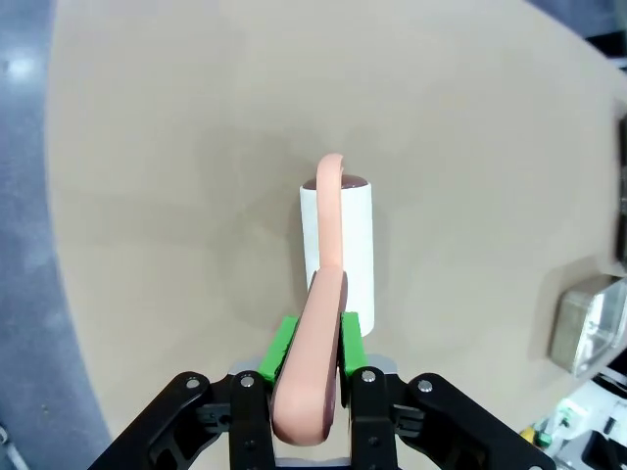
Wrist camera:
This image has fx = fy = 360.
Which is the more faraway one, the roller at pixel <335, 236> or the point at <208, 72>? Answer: point at <208, 72>
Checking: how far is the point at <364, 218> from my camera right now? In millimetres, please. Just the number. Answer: 203
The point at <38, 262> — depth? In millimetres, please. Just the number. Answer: 824
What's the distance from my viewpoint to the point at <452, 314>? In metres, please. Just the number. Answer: 0.317
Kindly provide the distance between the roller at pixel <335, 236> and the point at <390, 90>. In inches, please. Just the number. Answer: 5.7
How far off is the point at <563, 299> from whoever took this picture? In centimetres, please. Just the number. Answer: 38.3
